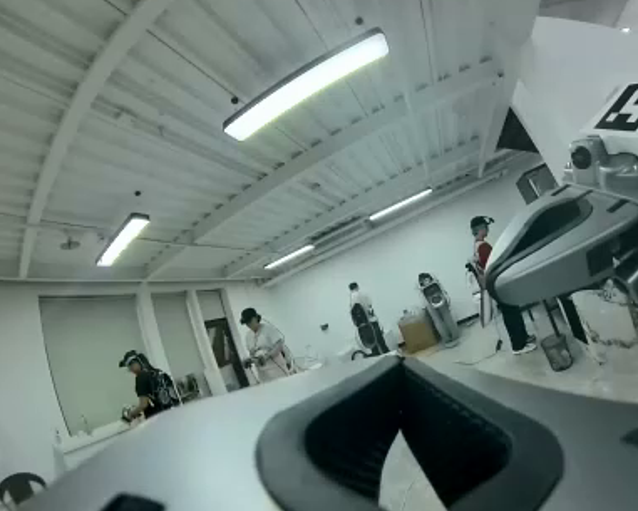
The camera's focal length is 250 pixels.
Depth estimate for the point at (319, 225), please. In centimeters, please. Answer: Roughly 444.4 centimeters.
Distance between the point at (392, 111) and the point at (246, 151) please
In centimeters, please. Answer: About 145.2 centimeters apart.
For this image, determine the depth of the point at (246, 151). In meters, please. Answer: 2.376 meters, roughly.
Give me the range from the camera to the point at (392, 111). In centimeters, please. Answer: 216.2 centimeters or so.
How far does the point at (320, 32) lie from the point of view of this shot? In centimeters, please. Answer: About 134.9 centimeters from the camera.
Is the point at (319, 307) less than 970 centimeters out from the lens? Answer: yes
